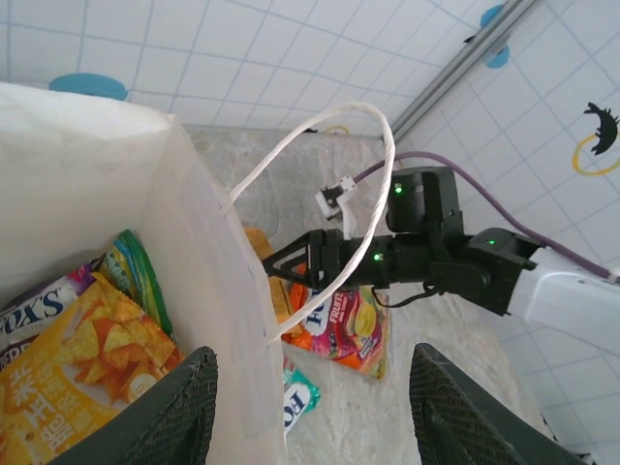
Question: Is the purple packet at x=31, y=312 or the green packet at x=126, y=265 located closer to the gripper's fingertips?
Answer: green packet

Question: What 3D move in camera directions (left/right, up/down, forward/back) takes the purple packet at x=31, y=312 to the position of the yellow-orange packet at x=104, y=353? I need it in millimeters. Roughly is fine. Positive means right and down and forward.
Answer: (+82, +18, -44)

